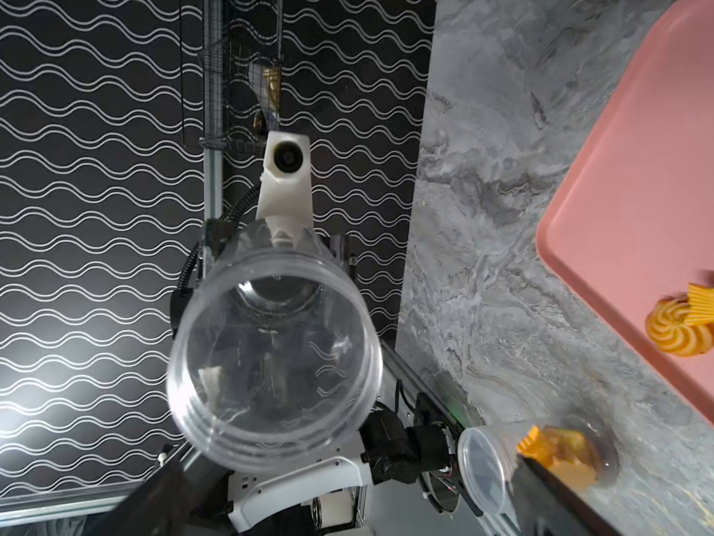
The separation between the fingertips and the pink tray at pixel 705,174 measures 31.6 centimetres.
